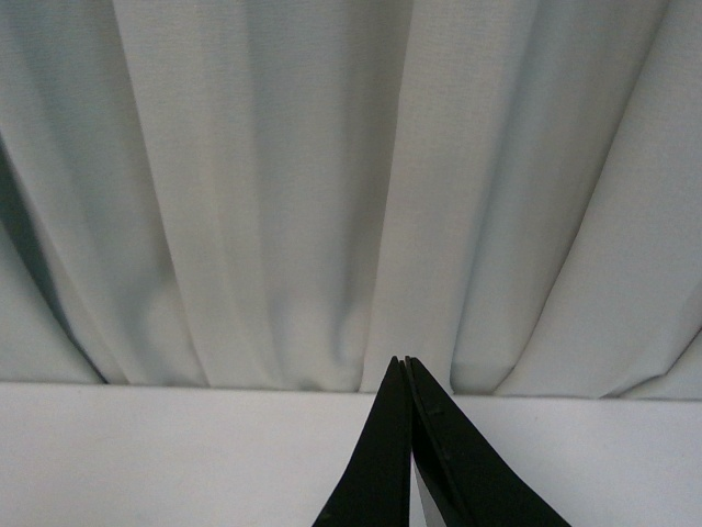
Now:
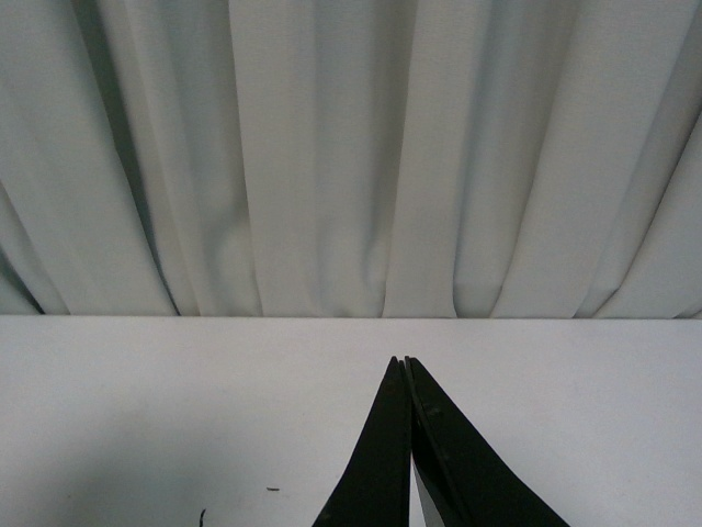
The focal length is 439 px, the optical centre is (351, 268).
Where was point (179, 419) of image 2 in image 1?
out of view
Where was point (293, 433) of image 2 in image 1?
out of view
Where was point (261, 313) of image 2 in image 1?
[207, 384]
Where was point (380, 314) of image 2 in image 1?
[356, 389]
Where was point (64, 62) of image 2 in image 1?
out of view
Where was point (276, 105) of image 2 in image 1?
[197, 143]
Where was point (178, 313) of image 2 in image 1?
[104, 382]
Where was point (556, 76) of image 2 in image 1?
[617, 106]
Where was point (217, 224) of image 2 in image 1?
[136, 287]
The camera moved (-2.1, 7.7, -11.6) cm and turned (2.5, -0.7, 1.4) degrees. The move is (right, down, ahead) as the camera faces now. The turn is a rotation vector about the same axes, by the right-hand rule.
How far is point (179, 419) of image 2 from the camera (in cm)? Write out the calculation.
Match in image 1: out of view, so can't triangulate
Depth ≈ 40.5 cm
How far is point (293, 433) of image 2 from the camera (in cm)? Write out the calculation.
Match in image 1: out of view, so can't triangulate
Depth ≈ 39.1 cm
